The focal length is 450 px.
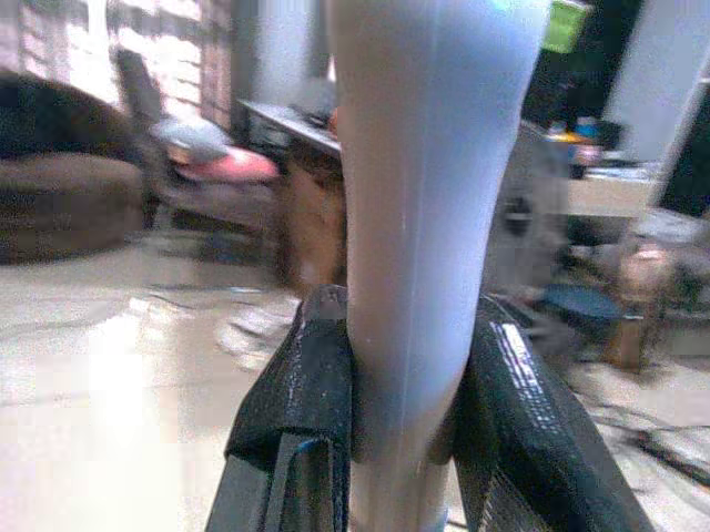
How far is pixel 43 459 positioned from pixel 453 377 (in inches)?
44.90

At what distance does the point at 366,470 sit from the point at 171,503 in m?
0.984

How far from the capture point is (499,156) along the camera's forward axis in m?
0.062

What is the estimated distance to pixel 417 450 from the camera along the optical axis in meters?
0.075

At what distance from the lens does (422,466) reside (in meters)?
0.076

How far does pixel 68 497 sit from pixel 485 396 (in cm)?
107.8

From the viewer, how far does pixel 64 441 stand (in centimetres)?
96.2

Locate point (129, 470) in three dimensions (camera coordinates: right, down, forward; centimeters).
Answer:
(-47.0, 41.7, 93.0)

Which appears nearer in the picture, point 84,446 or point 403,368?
point 403,368

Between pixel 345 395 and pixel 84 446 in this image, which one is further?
pixel 84 446

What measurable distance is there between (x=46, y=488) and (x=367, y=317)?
3.601 ft

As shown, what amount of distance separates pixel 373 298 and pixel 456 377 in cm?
1.9

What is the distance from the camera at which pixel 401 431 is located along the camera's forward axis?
0.073 meters

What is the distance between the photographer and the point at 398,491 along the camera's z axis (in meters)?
0.079

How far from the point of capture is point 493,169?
0.062 metres

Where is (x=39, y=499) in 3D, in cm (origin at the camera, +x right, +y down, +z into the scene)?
(-60.2, 43.8, 85.9)

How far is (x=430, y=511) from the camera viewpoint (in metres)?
0.085

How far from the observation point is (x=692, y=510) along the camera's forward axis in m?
1.024

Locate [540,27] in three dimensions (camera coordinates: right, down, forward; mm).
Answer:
(28, -36, 67)

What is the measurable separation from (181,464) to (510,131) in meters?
1.071

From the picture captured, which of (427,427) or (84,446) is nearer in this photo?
(427,427)
